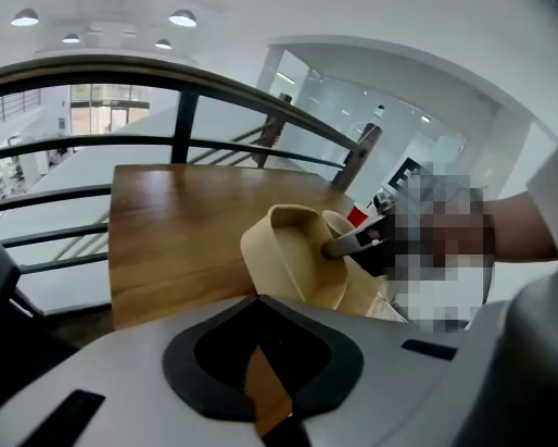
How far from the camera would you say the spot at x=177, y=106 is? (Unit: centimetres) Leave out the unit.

37.7

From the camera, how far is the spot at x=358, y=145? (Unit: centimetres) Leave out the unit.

133.8

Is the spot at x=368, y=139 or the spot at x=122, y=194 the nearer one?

spot at x=122, y=194

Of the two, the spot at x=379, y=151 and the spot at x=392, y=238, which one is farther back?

spot at x=379, y=151

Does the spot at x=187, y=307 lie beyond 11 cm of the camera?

yes

